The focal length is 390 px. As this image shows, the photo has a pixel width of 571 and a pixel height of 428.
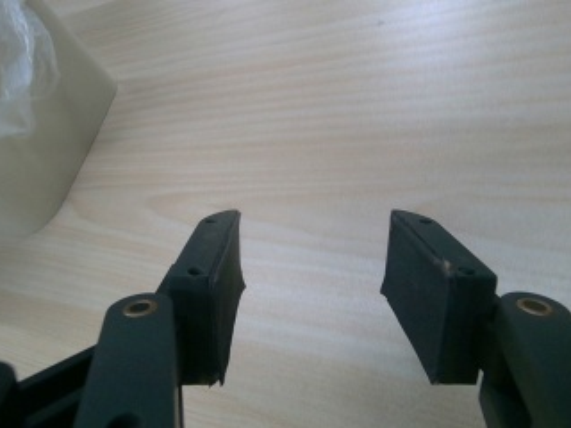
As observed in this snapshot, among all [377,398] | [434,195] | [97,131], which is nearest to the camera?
[377,398]

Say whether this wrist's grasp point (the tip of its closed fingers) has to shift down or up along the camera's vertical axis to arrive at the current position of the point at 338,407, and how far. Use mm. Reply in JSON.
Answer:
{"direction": "down", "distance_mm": 60}

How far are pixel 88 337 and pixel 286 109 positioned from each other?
6.17 inches

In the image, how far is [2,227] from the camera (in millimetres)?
240

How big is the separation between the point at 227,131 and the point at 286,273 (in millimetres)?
100

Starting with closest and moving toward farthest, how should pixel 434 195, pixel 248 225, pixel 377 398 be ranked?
pixel 377 398, pixel 434 195, pixel 248 225

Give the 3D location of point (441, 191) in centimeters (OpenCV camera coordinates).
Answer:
(6.2, -0.9, 15.5)

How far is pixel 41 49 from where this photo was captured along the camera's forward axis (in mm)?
203

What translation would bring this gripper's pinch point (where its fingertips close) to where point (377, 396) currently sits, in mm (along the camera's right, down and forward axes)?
(24, 55, 17)

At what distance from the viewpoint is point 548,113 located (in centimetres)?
15.3

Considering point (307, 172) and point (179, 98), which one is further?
point (179, 98)

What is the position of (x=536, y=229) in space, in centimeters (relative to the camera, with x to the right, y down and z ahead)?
(8.7, 0.5, 13.5)

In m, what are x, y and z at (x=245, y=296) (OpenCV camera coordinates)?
(-0.017, 0.036, 0.168)

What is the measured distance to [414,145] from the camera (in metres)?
0.171

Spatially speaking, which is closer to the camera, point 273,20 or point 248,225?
point 248,225

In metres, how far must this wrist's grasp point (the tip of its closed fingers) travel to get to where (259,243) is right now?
0.068

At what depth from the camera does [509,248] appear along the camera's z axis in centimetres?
13.6

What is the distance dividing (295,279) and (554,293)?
9.0 centimetres

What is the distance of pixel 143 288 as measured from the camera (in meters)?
0.193

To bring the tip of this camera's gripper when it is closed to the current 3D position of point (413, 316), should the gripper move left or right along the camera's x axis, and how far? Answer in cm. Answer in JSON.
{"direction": "right", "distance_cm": 2.1}

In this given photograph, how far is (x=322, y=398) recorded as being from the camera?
0.136m

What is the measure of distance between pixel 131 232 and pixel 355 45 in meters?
0.163

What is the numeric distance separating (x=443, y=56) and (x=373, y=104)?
0.132 feet

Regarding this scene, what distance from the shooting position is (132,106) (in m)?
0.277

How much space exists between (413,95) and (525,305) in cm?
13.7

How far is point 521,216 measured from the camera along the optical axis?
13.9cm

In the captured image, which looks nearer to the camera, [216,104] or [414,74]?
[414,74]
